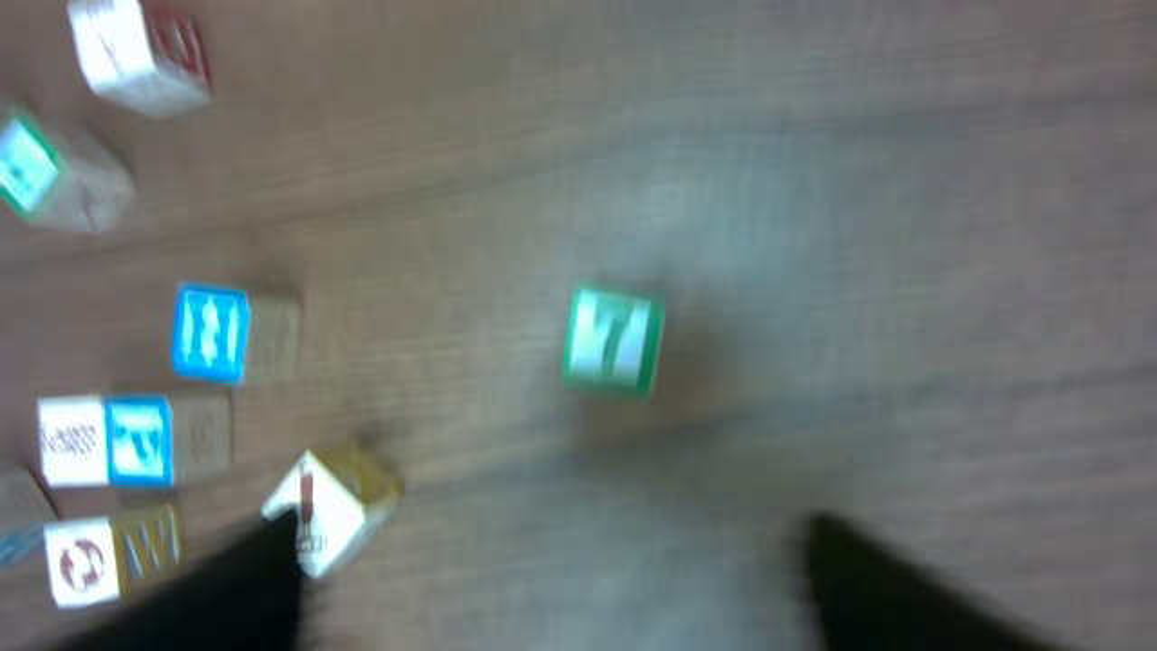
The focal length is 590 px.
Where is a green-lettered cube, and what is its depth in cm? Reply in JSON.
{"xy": [617, 319], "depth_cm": 18.1}
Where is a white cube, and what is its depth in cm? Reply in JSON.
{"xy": [138, 38], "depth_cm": 21.8}
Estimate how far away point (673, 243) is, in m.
0.210
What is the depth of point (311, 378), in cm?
23.8
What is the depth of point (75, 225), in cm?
24.7
